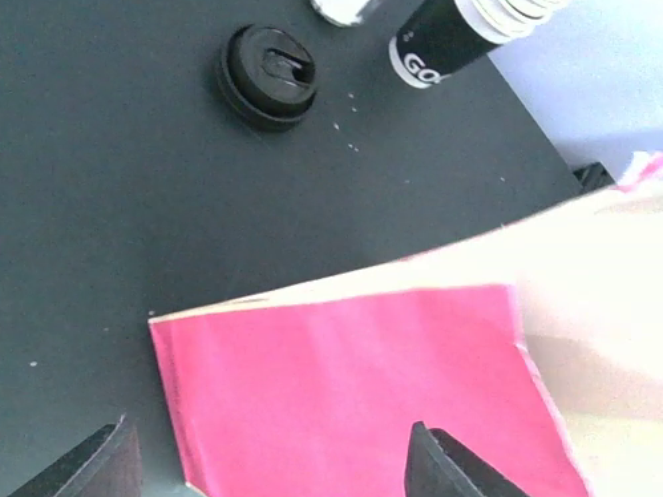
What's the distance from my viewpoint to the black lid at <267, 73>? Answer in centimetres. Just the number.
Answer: 40.3
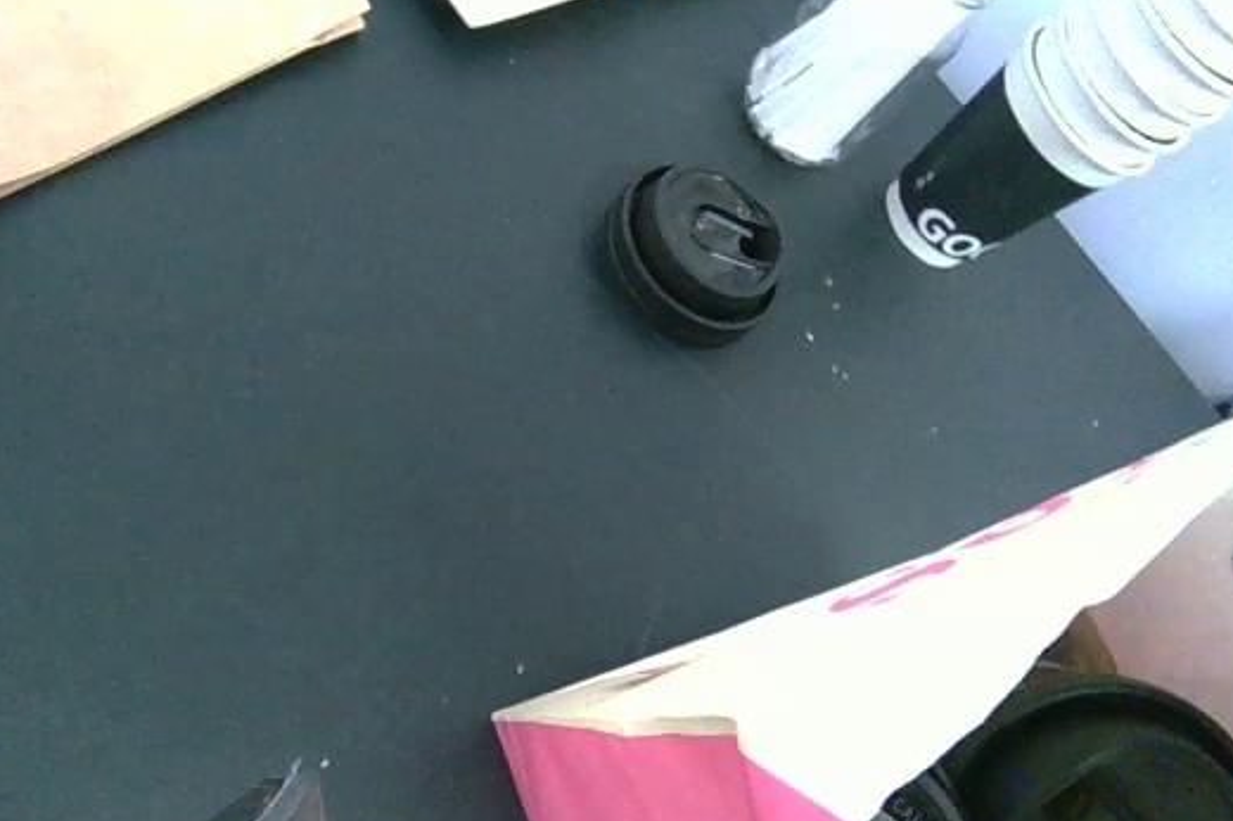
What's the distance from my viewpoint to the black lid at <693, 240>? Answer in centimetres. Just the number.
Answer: 41.2
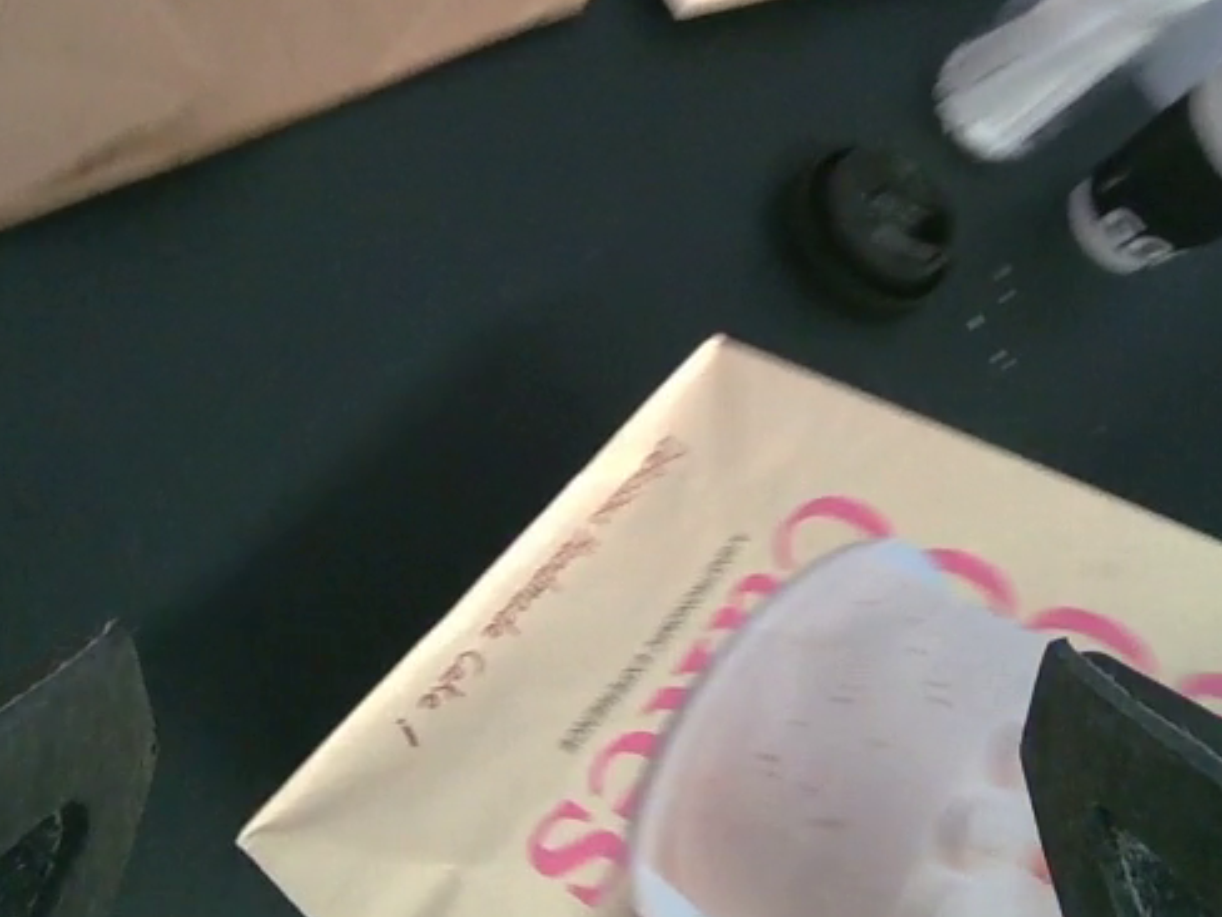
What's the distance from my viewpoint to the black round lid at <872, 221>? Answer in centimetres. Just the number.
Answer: 46.1
